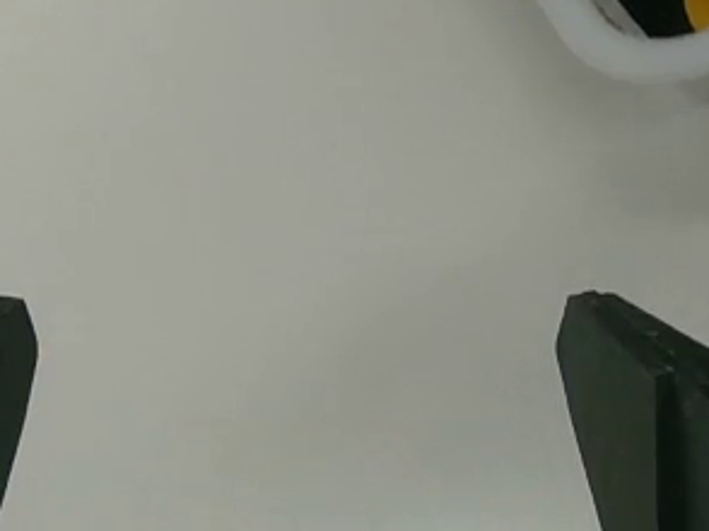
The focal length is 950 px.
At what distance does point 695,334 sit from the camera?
352 mm

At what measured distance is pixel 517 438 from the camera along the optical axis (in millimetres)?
369

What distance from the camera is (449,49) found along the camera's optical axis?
1.427 ft

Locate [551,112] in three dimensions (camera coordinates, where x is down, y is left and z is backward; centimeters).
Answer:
(-6.6, -8.4, -40.3)

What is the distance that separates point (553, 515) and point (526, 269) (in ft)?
0.31

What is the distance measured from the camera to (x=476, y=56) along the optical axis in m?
0.43

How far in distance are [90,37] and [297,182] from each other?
0.610 feet

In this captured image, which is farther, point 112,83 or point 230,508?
point 112,83

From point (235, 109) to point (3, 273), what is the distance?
0.16 metres

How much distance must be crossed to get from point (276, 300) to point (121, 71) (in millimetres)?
181

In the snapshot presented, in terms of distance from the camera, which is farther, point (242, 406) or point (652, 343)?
point (242, 406)

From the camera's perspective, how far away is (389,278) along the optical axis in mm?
413

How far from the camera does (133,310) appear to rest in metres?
0.47

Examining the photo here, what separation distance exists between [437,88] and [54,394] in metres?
0.24

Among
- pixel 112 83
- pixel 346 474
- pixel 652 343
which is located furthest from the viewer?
pixel 112 83

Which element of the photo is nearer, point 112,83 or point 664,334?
point 664,334

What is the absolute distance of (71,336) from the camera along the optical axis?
48.2 cm

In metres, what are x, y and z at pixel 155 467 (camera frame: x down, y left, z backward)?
(0.091, 0.091, -0.436)

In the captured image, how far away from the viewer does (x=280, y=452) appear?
411 mm

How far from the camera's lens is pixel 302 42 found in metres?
0.47

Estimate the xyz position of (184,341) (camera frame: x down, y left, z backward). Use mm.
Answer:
(35, 81, -450)

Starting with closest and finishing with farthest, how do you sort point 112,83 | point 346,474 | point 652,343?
point 652,343, point 346,474, point 112,83

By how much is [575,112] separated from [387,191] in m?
0.09
